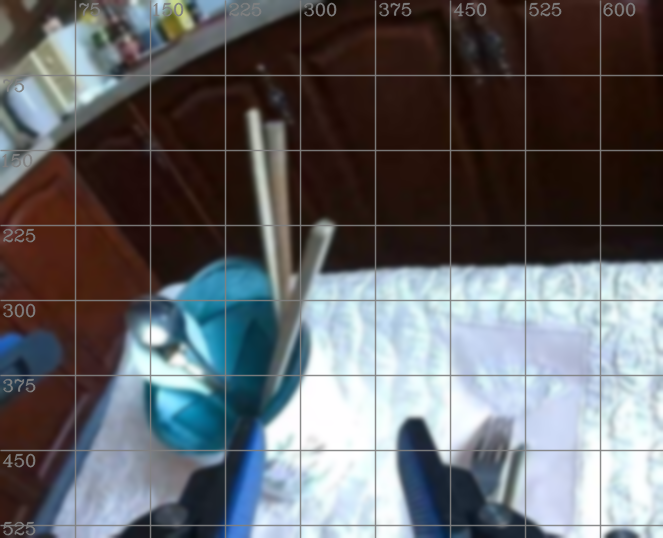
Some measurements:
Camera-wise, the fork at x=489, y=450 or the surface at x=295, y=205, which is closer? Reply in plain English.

The fork at x=489, y=450 is nearer.

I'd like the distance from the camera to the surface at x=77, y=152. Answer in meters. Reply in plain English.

1.150 metres from the camera.

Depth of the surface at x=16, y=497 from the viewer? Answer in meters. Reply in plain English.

It's roughly 0.914 metres from the lens.

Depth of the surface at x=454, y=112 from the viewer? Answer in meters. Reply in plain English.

It's roughly 0.782 metres from the lens.

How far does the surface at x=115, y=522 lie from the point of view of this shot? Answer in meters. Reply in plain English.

It's roughly 0.323 metres from the lens.

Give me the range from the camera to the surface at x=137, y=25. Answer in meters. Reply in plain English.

Somewhere near 1.134 metres.

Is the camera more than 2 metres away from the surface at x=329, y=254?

no

